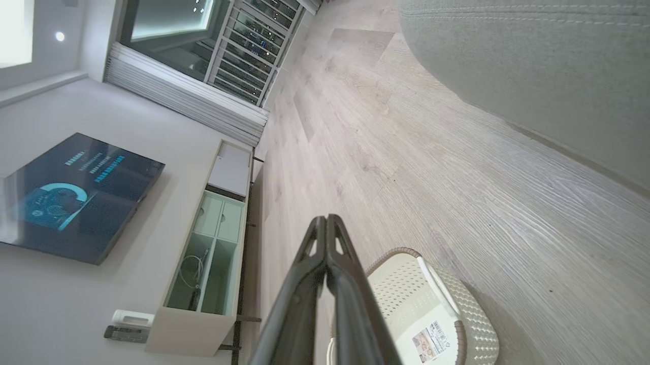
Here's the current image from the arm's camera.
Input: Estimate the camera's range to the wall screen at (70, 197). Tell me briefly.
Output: Roughly 1.60m.
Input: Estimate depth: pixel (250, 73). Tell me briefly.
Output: 3.91m.
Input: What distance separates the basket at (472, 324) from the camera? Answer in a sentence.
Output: Its depth is about 0.36m.
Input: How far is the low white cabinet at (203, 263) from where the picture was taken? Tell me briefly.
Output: About 1.58m from the camera.
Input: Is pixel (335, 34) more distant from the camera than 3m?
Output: no
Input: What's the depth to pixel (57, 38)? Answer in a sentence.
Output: I'd say 2.65m.
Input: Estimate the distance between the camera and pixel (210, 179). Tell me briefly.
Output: Somewhere near 2.07m.
